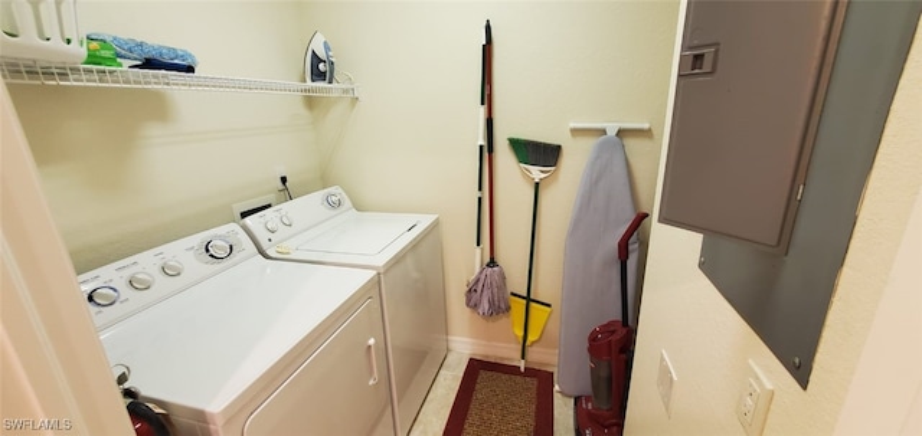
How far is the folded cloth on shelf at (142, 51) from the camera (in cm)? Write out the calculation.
Edges: (87, 38), (196, 57)
Real span across the line of sight ≈ 33.9 cm
Span in the image = √((196 − 87)² + (57 − 38)²) = 111 px
Focal length ≈ 360 px
Distance = focal length × real span / span in the image = 360 × 33.9 / 111 = 109.9 cm
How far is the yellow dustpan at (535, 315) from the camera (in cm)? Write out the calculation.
Edges: (531, 299), (531, 345)
Real span across the line of sight ≈ 26.3 cm
Span in the image = 345 − 299 = 46 px
Distance = focal length × real span / span in the image = 360 × 26.3 / 46 = 205.8 cm
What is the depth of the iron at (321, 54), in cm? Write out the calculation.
Edges: (318, 31), (318, 83)
Real span across the line of sight ≈ 26.8 cm
Span in the image = 83 − 31 = 52 px
Distance = focal length × real span / span in the image = 360 × 26.8 / 52 = 185.5 cm
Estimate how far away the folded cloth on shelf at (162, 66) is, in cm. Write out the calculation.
Edges: (129, 65), (195, 70)
Real span across the line of sight ≈ 20.4 cm
Span in the image = √((195 − 129)² + (70 − 65)²) = 66 px
Distance = focal length × real span / span in the image = 360 × 20.4 / 66 = 111.3 cm
